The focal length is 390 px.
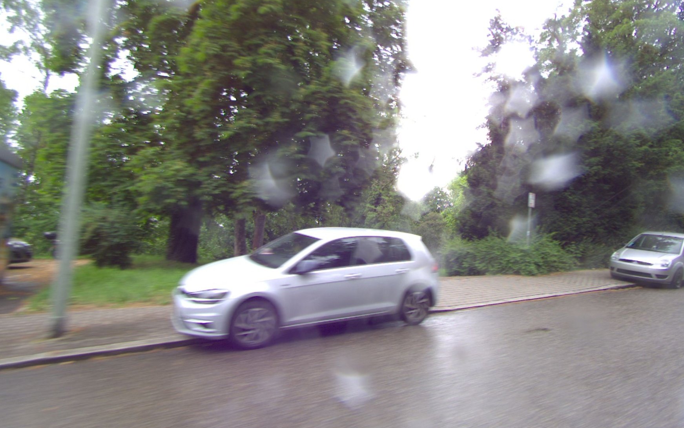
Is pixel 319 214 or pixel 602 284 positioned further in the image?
pixel 319 214

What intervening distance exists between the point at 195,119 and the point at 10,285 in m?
6.21

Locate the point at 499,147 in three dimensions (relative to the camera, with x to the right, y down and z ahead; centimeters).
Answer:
(645, -263, 1556)

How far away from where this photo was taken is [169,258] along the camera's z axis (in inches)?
600

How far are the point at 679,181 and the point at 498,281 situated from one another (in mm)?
12373

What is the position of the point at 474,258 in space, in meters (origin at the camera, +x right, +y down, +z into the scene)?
(4.70, 1.52, 13.52)

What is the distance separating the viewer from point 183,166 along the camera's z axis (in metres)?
10.3

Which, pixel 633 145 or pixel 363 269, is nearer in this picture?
pixel 363 269

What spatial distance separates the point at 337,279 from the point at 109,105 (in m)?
11.0

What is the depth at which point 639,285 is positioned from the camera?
433 inches

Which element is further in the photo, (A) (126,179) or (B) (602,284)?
(A) (126,179)

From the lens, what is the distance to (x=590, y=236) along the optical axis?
13904 millimetres

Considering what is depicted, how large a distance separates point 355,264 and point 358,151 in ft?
16.1

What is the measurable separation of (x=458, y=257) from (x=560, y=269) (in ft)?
10.9

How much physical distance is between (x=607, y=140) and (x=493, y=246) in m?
4.95

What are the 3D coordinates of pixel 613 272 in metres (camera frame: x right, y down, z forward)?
(8.14, 1.68, 11.32)

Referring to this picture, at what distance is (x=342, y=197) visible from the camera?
33.6 ft

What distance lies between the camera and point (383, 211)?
44116 mm

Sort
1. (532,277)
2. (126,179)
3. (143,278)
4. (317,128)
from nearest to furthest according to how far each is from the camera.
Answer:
(143,278) < (317,128) < (532,277) < (126,179)

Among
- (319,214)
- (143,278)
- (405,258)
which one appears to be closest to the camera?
(405,258)

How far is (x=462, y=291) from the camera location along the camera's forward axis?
8893 millimetres

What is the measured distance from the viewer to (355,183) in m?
11.9

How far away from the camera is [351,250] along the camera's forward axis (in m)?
5.83
